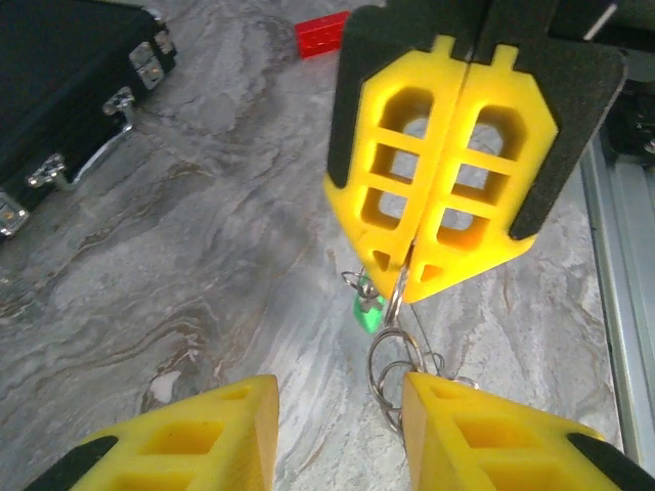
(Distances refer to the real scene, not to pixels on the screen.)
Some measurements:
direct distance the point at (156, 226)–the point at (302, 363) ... 17.8 cm
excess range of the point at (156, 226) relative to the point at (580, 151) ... 27.0 cm
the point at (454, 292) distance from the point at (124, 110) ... 35.0 cm
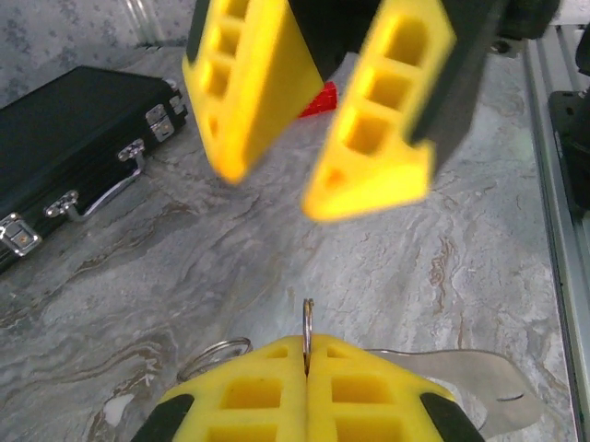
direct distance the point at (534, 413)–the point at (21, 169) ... 47.6 cm
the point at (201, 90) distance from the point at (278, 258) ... 22.7 cm
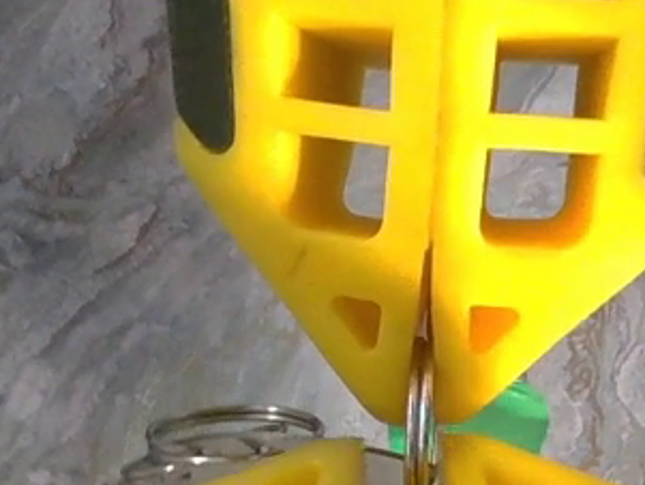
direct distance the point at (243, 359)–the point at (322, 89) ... 24.5 cm
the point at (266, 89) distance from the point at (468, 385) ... 3.6 cm
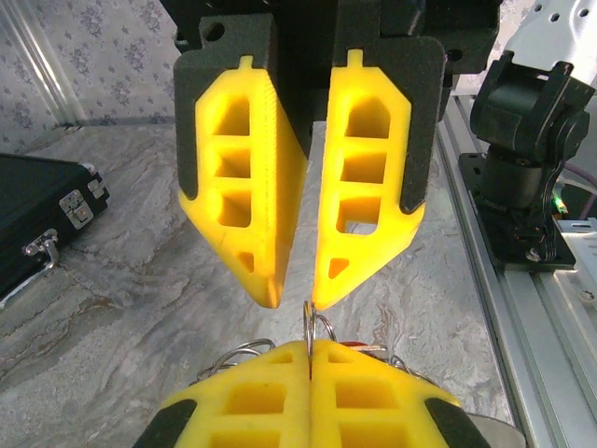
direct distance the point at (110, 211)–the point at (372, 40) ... 46.8 cm
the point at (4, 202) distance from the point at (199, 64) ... 40.6 cm
